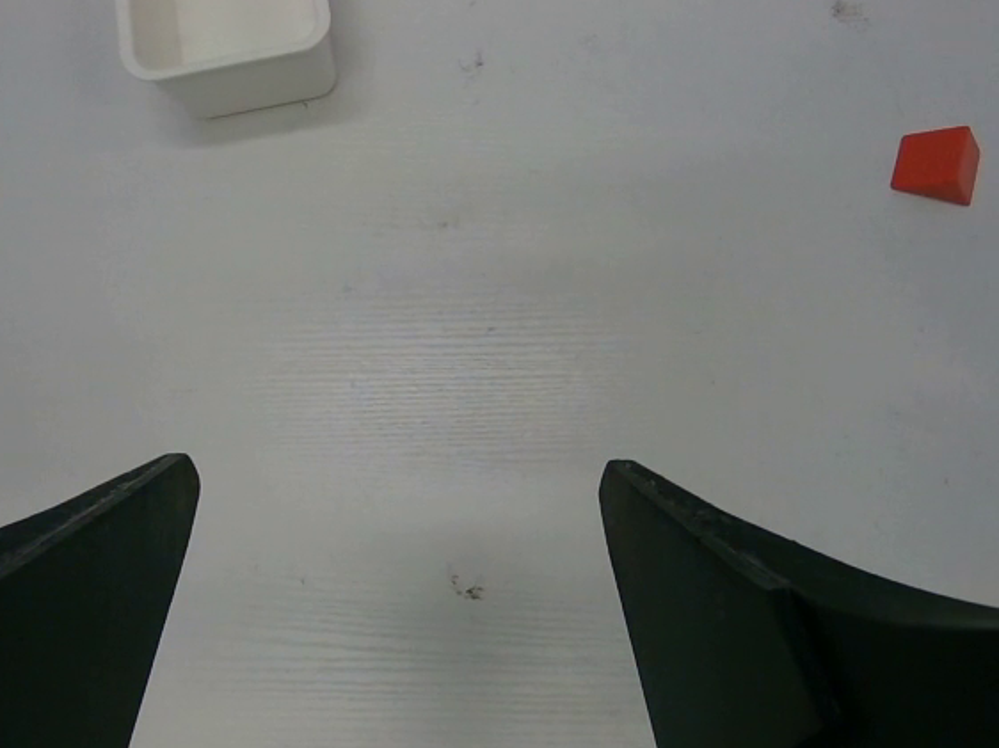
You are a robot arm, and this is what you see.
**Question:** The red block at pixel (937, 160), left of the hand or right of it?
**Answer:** right

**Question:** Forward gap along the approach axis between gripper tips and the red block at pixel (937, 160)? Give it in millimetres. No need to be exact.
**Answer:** 220 millimeters

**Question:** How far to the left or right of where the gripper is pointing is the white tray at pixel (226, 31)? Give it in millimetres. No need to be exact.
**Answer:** left 104 millimeters

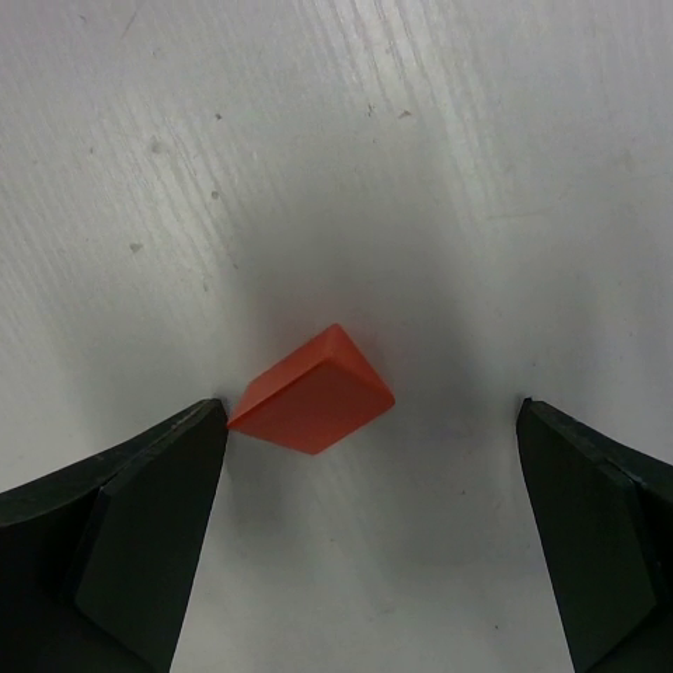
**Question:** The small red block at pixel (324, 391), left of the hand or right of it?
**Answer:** left

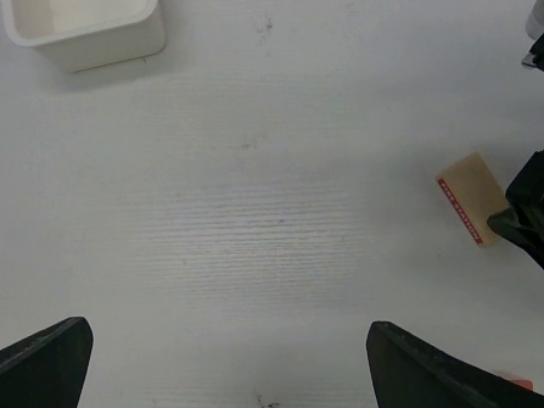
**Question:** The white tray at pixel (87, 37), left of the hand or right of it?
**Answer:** left

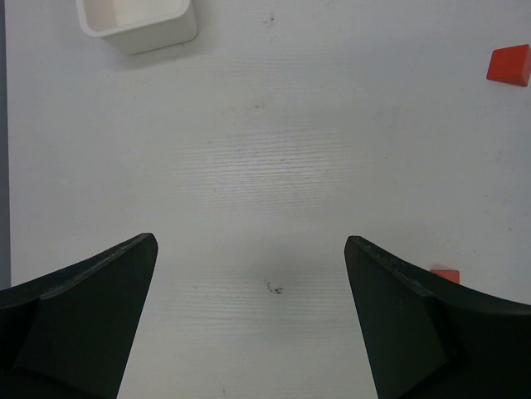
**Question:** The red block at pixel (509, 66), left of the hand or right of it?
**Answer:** right

